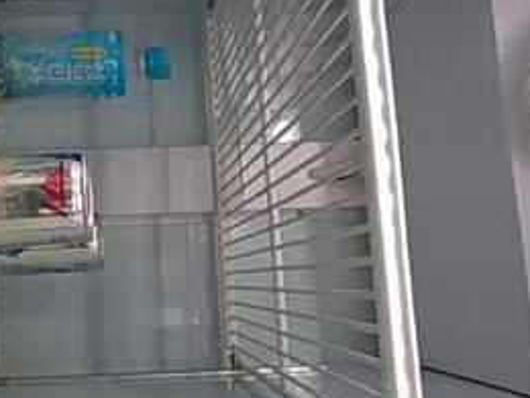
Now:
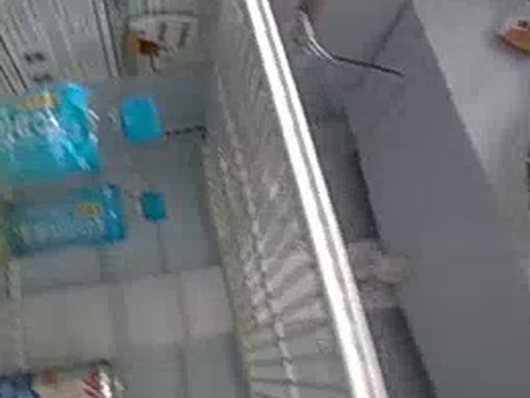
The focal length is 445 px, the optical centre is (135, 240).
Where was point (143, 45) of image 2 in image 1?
out of view
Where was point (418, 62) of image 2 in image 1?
out of view
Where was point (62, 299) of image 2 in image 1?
hidden
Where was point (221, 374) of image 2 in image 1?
[194, 251]
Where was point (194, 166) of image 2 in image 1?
[195, 36]
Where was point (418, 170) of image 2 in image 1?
[427, 64]
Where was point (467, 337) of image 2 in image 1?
[434, 232]
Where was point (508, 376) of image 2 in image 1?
[464, 266]
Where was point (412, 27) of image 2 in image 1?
out of view
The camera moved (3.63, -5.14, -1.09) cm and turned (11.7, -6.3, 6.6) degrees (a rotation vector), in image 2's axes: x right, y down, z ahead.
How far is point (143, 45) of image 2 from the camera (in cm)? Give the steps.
In image 1: out of view, so can't triangulate
Depth ≈ 43.8 cm
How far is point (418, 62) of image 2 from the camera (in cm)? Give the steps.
In image 1: out of view, so can't triangulate
Depth ≈ 43.1 cm
